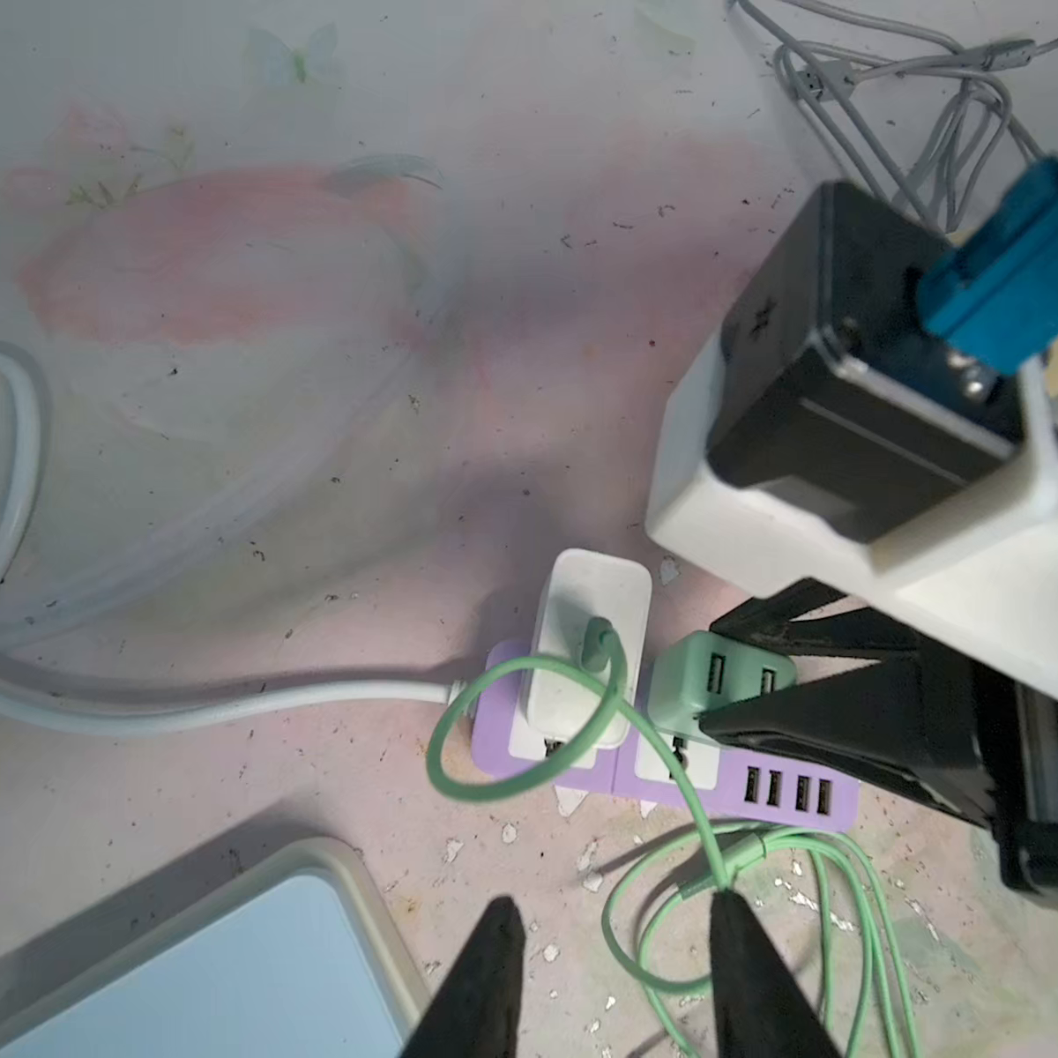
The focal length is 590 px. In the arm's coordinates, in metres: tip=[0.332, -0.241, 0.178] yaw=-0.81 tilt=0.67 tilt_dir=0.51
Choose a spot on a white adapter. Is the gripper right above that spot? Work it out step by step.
White adapter: pixel (595, 585)
Spot straight below the gripper: (542, 764)
Offset right in the image ≈ 0.013 m
Offset up in the image ≈ 0.063 m
Image right, in the arm's axes = (cos(yaw), sin(yaw)) = (cos(-0.81), sin(-0.81)) = (0.689, -0.724)
Image up, in the arm's axes = (-sin(yaw), cos(yaw)) = (0.724, 0.689)
Move = offset right × image right + offset up × image up = 0.013 × (0.689, -0.724) + 0.063 × (0.724, 0.689) = (0.055, 0.034) m
Goal = tip + move = (0.332, -0.241) + (0.055, 0.034) = (0.387, -0.207) m
Length of the move = √(0.055² + 0.034²) = 0.065 m
Lined up (within 0.02 m)? 0.065 ≥ 0.02, so no
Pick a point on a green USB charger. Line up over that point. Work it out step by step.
Green USB charger: pixel (707, 674)
Spot straight below the gripper: (542, 764)
Offset right in the image ≈ 0.049 m
Offset up in the image ≈ 0.034 m
Image right, in the arm's axes = (cos(yaw), sin(yaw)) = (cos(-0.81), sin(-0.81)) = (0.689, -0.724)
Image up, in the arm's axes = (-sin(yaw), cos(yaw)) = (0.724, 0.689)
Move = offset right × image right + offset up × image up = 0.049 × (0.689, -0.724) + 0.034 × (0.724, 0.689) = (0.058, -0.012) m
Goal = tip + move = (0.332, -0.241) + (0.058, -0.012) = (0.390, -0.253) m
Length of the move = √(0.058² + (-0.012)²) = 0.059 m
Lined up already (within 0.02 m)? 0.059 ≥ 0.02, so no
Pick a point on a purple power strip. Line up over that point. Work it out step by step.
Purple power strip: pixel (748, 773)
Spot straight below the gripper: (542, 764)
Offset right in the image ≈ 0.075 m
Offset up in the image ≈ 0.000 m
Image right, in the arm's axes = (cos(yaw), sin(yaw)) = (cos(-0.81), sin(-0.81)) = (0.689, -0.724)
Image up, in the arm's axes = (-sin(yaw), cos(yaw)) = (0.724, 0.689)
Move = offset right × image right + offset up × image up = 0.075 × (0.689, -0.724) + 0.000 × (0.724, 0.689) = (0.052, -0.054) m
Goal = tip + move = (0.332, -0.241) + (0.052, -0.054) = (0.384, -0.295) m
Length of the move = √(0.052² + (-0.054)²) = 0.075 m
Lined up already (within 0.02 m)? 0.075 ≥ 0.02, so no
